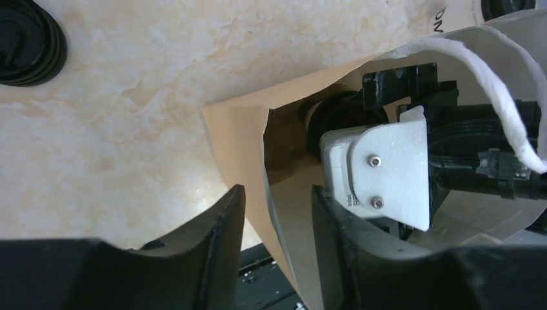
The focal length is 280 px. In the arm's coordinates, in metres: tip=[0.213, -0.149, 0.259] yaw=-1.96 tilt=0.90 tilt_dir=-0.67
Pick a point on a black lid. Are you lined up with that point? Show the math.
Black lid: at (33, 41)
Spot straight below the gripper: (221, 167)
Error right in the image ≈ -0.190 m
Error up in the image ≈ 0.131 m
Image right, in the arm's axes = (cos(yaw), sin(yaw)) = (cos(-1.96), sin(-1.96)) = (-0.379, -0.925)
Image up, in the arm's axes = (-sin(yaw), cos(yaw)) = (0.925, -0.379)
Move = error right × image right + error up × image up = -0.190 × (-0.379, -0.925) + 0.131 × (0.925, -0.379) = (0.193, 0.126) m
Target = tip + move = (0.213, -0.149) + (0.193, 0.126) = (0.406, -0.023) m
Length of the move = √(0.193² + 0.126²) = 0.230 m
Lined up (within 0.02 m)? 0.230 ≥ 0.02, so no
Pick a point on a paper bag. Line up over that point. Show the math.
Paper bag: at (481, 219)
Spot straight below the gripper: (221, 167)
Error right in the image ≈ 0.169 m
Error up in the image ≈ -0.031 m
Image right, in the arm's axes = (cos(yaw), sin(yaw)) = (cos(-1.96), sin(-1.96)) = (-0.379, -0.925)
Image up, in the arm's axes = (-sin(yaw), cos(yaw)) = (0.925, -0.379)
Move = error right × image right + error up × image up = 0.169 × (-0.379, -0.925) + (-0.031) × (0.925, -0.379) = (-0.093, -0.145) m
Target = tip + move = (0.213, -0.149) + (-0.093, -0.145) = (0.120, -0.294) m
Length of the move = √((-0.093)² + (-0.145)²) = 0.172 m
Lined up before moving (within 0.02 m)? 0.172 ≥ 0.02, so no
